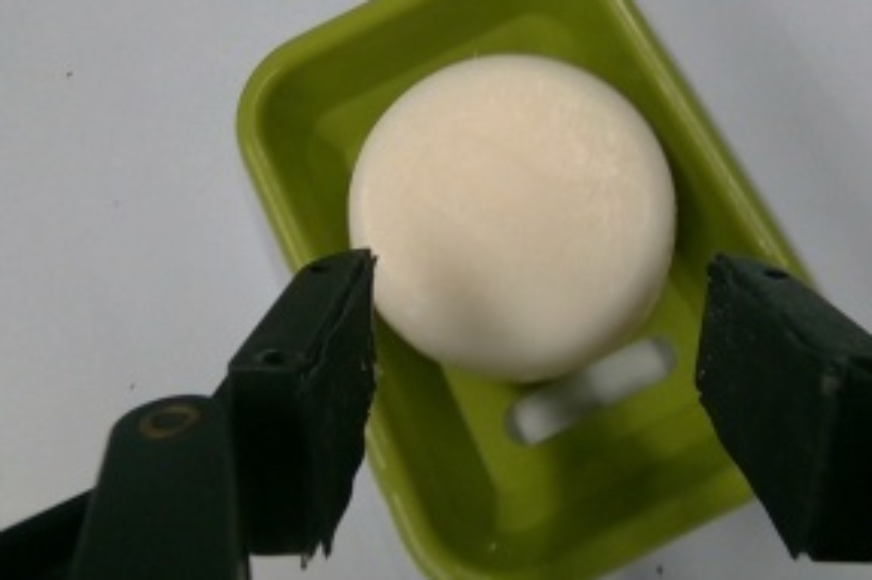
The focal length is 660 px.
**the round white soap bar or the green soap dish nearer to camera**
The round white soap bar.

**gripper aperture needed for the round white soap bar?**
About 0.062m.

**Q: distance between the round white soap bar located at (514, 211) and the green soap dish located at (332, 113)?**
About 0.065m.

